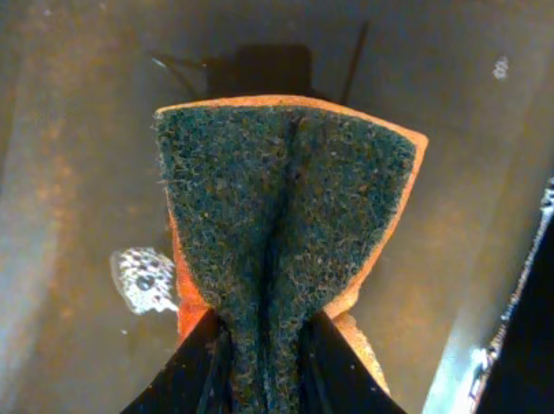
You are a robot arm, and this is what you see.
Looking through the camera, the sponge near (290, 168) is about 3.8 inches away.
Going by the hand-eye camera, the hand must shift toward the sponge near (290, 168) up.
